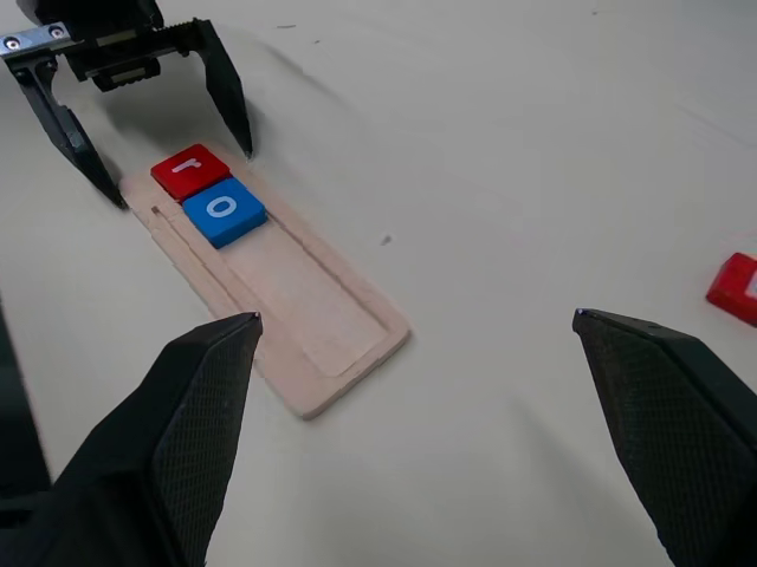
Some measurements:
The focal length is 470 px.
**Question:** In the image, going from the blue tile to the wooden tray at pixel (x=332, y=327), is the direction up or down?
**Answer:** down

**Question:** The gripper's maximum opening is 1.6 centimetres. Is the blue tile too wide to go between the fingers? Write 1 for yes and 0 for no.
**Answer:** 1

